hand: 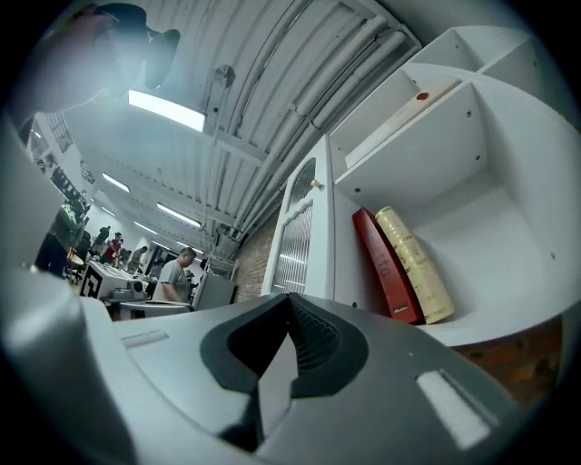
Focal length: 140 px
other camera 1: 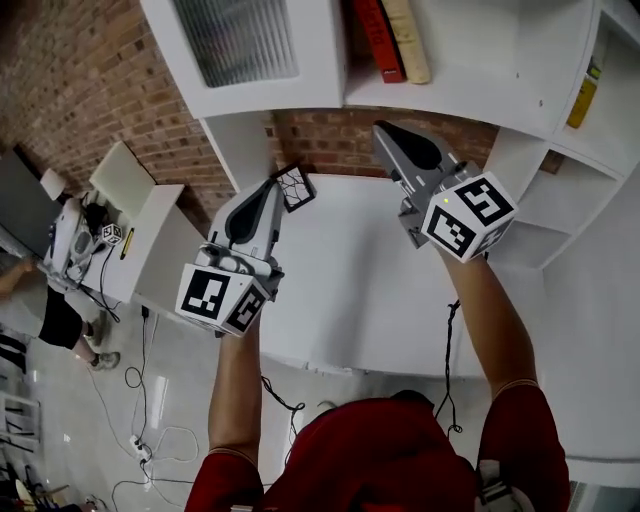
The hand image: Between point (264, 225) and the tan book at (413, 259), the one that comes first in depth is the tan book at (413, 259).
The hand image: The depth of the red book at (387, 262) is 20.6 cm.
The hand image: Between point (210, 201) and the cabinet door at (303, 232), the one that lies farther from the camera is point (210, 201).
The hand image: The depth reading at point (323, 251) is 24.2 cm.
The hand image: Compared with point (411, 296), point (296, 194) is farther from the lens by 37.4 cm.
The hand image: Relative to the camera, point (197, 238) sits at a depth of 437.9 cm.
